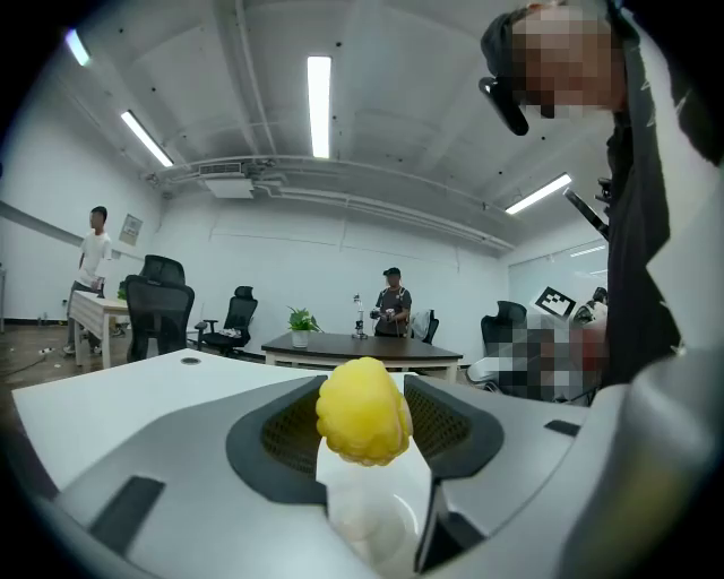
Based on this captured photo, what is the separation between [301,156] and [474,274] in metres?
3.738

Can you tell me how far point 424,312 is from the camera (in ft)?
8.964

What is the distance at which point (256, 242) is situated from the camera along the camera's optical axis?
8.701 ft

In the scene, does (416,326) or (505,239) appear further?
(505,239)

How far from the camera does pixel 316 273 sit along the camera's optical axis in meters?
2.757

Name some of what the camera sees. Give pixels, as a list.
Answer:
- dark table (362,347)

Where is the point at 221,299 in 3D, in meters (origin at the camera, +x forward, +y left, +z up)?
(2.405, 2.446, -0.154)

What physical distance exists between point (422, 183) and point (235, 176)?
3207mm

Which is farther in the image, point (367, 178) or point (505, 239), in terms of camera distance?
point (505, 239)

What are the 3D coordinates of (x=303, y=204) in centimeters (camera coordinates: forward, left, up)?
(288.4, 114.0, 160.1)

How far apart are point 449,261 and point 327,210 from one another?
2537mm

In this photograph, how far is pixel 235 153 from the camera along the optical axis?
209.3 cm

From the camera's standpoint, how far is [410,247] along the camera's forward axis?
3.078 meters

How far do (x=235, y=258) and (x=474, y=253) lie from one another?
184.81 inches

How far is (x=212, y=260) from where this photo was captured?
2.456 m

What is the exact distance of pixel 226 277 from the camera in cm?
247.5

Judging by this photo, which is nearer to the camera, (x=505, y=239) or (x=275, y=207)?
(x=275, y=207)

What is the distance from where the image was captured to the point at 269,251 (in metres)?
2.675
